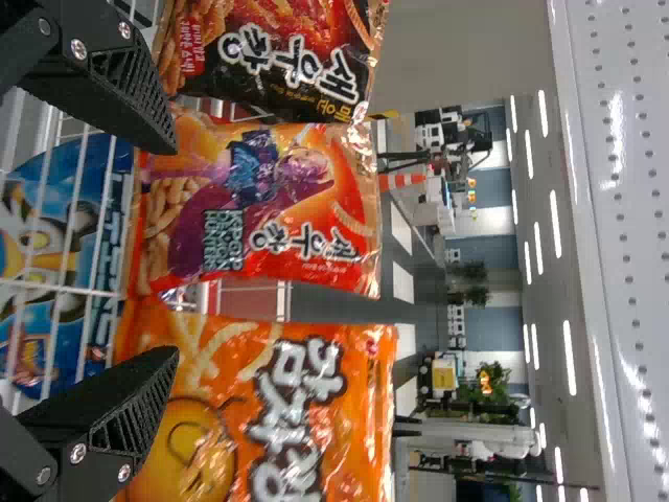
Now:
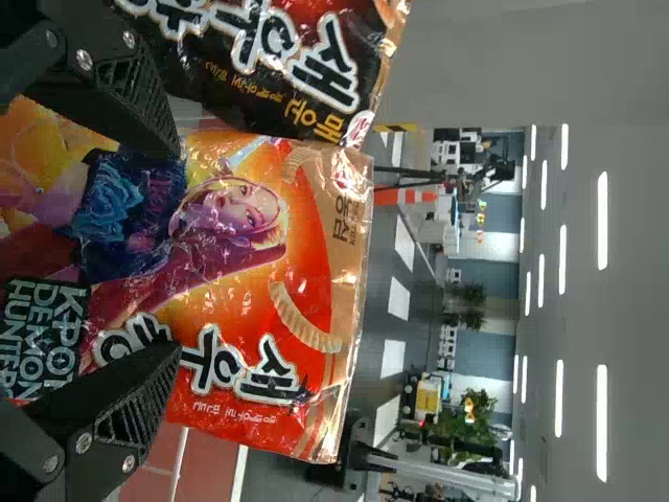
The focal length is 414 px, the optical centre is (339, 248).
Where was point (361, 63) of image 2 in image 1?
[357, 73]
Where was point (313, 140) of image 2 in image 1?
[334, 122]
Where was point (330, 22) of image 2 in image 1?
[337, 53]
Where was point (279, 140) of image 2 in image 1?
[318, 125]
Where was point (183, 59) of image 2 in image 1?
[258, 84]
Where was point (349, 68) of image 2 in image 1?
[351, 77]
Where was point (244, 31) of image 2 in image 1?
[291, 65]
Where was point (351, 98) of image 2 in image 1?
[354, 95]
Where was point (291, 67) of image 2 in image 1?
[318, 81]
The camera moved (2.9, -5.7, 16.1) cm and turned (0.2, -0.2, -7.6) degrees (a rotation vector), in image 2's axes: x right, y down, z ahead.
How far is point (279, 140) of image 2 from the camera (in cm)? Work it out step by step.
Match in image 1: (318, 125)
Lens distortion: small
Corrected for the turn = (318, 125) rotated by (-0.2, 0.2, 7.6) degrees = (336, 125)
Disparity in x = 336 - 279 = 57 px
Pixels from centre = 336 - 339 = -3 px
Depth = (focal length × move right - pixels from centre × move ahead) / disparity = (414 × 2.9 - (-3) × 16.1) / 57 = (1200.6 - (-48.3)) / 57 = 1248.9 / 57 = 21.9 cm
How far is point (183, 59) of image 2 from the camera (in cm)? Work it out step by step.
Match in image 1: (258, 84)
Lens distortion: small
Corrected for the turn = (258, 84) rotated by (-0.2, 0.2, 7.6) degrees = (282, 77)
Disparity in x = 282 - 183 = 99 px
Pixels from centre = 282 - 339 = -57 px
Depth = (focal length × move right - pixels from centre × move ahead) / disparity = (414 × 2.9 - (-57) × 16.1) / 99 = (1200.6 - (-917.7)) / 99 = 2118.3 / 99 = 21.4 cm
